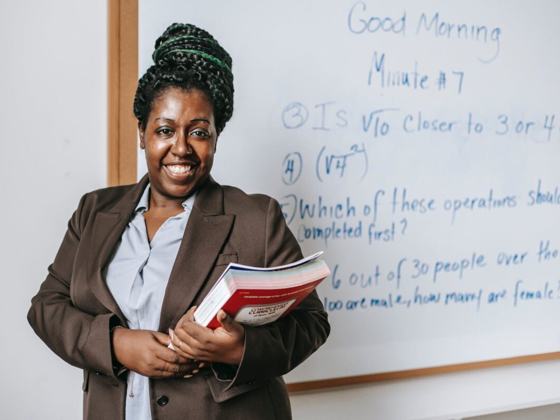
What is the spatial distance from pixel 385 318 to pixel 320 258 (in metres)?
0.29

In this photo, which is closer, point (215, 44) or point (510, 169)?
point (215, 44)

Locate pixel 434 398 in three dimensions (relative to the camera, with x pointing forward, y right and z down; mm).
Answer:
(1728, 506, 617)

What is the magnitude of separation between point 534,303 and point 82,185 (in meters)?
1.55

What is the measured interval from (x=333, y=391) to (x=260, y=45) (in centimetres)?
106

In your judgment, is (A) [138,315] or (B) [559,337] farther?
(B) [559,337]

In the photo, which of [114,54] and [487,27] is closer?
[114,54]

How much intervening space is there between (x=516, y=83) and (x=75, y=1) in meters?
1.40

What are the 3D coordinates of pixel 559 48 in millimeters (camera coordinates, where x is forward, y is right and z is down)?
(1853, 977, -565)

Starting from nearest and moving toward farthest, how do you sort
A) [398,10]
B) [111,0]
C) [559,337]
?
[111,0] < [398,10] < [559,337]

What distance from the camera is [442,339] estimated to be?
1.75 metres

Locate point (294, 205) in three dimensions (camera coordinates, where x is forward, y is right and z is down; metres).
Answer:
(1.54, 0.04, -0.01)

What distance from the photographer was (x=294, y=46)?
1.49m

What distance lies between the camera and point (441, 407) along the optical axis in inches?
67.6

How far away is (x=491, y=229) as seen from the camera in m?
1.79

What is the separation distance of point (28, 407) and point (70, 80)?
847 mm

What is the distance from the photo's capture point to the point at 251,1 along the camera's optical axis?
1.42m

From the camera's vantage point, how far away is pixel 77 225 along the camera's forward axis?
1035 millimetres

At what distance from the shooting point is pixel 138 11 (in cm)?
131

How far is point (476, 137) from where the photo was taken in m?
1.75

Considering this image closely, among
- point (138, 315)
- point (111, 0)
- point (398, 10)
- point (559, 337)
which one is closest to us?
point (138, 315)

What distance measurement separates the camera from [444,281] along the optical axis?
5.70ft

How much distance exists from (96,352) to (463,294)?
128 cm
